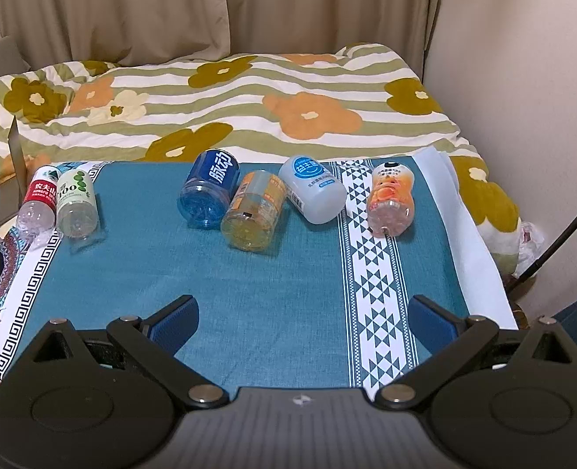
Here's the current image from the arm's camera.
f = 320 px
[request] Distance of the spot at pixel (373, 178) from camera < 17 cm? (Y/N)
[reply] N.
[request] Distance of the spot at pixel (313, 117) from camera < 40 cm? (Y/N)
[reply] N.
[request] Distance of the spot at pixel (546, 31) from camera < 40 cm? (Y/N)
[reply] N.
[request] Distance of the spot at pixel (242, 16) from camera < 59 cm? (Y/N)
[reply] N.
